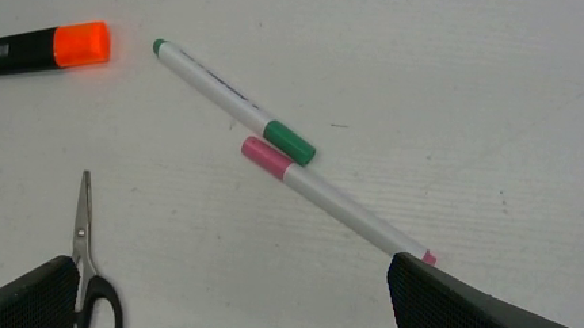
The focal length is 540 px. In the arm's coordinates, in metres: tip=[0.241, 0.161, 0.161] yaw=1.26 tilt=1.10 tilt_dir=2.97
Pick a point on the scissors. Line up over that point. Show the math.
Scissors: pixel (95, 288)
Spot straight below the gripper: (304, 280)
Gap right in the picture ≈ -0.124 m
Gap up in the picture ≈ -0.004 m
Picture right, in the arm's axes = (cos(yaw), sin(yaw)) = (cos(1.26), sin(1.26)) = (0.306, 0.952)
Picture up, in the arm's axes = (-sin(yaw), cos(yaw)) = (-0.952, 0.306)
Move = gap right * picture right + gap up * picture up = -0.124 * (0.306, 0.952) + (-0.004) * (-0.952, 0.306) = (-0.034, -0.119) m
New position = tip + move = (0.241, 0.161) + (-0.034, -0.119) = (0.207, 0.042) m
Distance to move = sqrt((-0.034)^2 + (-0.119)^2) = 0.124 m
Lined up already (within 0.02 m)? 0.124 >= 0.02, so no
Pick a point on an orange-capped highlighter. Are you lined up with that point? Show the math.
Orange-capped highlighter: pixel (68, 46)
Spot straight below the gripper: (304, 280)
Gap right in the picture ≈ -0.144 m
Gap up in the picture ≈ 0.146 m
Picture right, in the arm's axes = (cos(yaw), sin(yaw)) = (cos(1.26), sin(1.26)) = (0.306, 0.952)
Picture up, in the arm's axes = (-sin(yaw), cos(yaw)) = (-0.952, 0.306)
Move = gap right * picture right + gap up * picture up = -0.144 * (0.306, 0.952) + 0.146 * (-0.952, 0.306) = (-0.183, -0.092) m
New position = tip + move = (0.241, 0.161) + (-0.183, -0.092) = (0.058, 0.069) m
Distance to move = sqrt((-0.183)^2 + (-0.092)^2) = 0.205 m
Lined up (within 0.02 m)? 0.205 >= 0.02, so no
